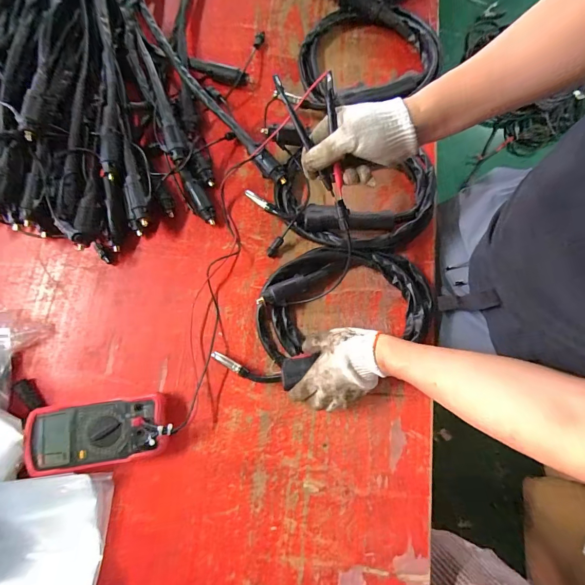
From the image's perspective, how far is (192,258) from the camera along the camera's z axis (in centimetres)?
62.5

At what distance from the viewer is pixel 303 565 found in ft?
1.74

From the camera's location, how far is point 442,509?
4.170ft

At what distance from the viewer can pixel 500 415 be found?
0.35 meters

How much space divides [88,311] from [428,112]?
1.966 ft

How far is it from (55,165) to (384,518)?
0.80 metres

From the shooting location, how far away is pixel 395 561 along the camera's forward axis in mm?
534

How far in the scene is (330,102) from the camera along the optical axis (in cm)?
41.7

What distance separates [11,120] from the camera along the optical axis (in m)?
0.57

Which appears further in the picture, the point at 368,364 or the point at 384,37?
the point at 384,37

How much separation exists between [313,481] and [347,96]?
676 mm

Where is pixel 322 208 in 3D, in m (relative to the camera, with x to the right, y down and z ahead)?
(0.052, -0.147, 0.605)

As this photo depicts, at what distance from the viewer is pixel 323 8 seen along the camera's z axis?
0.74 meters

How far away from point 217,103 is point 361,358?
533 millimetres

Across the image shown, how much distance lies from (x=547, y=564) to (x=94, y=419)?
1.29 metres

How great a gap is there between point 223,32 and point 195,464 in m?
0.84

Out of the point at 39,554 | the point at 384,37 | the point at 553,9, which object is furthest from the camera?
the point at 384,37

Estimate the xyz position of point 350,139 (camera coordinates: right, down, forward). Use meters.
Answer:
(0.067, -0.178, 0.399)

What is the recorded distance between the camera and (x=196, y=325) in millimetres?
598

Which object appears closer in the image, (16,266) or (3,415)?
(3,415)

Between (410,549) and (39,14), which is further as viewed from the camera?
(39,14)

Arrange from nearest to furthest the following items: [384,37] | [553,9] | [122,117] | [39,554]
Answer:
[553,9]
[39,554]
[122,117]
[384,37]

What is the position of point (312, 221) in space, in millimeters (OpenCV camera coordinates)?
(35, -123, 599)
